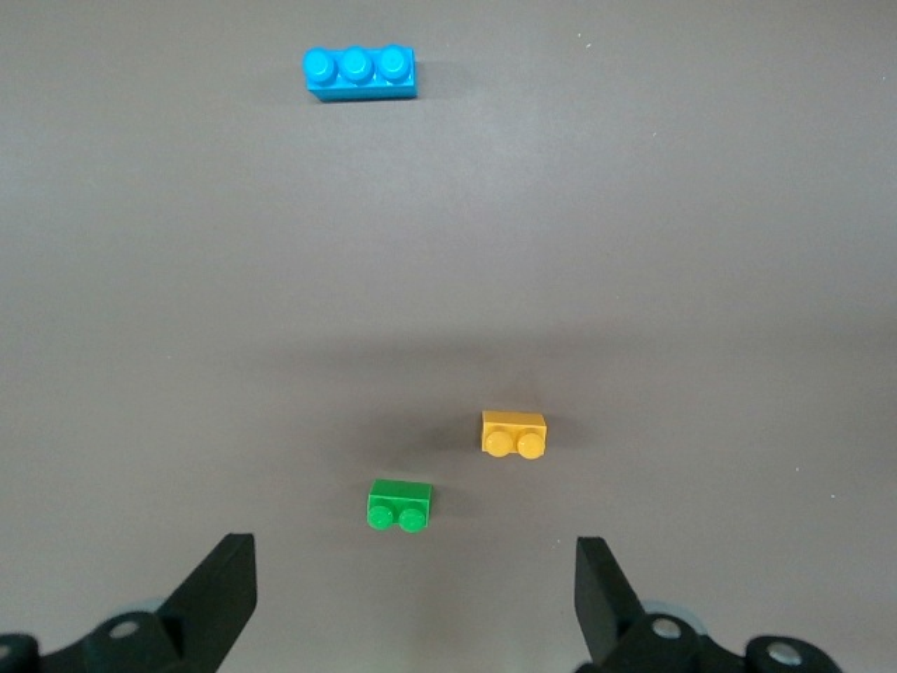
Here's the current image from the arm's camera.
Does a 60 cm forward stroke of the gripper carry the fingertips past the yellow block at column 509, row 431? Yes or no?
Yes
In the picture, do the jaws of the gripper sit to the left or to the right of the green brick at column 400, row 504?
right
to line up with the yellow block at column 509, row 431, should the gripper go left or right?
right
